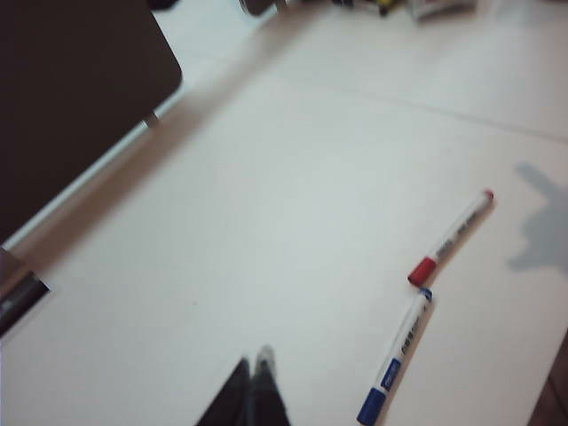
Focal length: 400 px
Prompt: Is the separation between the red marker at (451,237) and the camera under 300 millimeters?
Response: no

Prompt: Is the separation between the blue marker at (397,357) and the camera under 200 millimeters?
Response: no

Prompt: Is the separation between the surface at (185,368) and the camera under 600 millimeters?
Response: yes

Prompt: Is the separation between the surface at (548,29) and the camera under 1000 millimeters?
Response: yes

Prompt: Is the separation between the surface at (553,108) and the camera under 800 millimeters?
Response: yes

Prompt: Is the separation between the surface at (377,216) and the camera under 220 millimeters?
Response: no

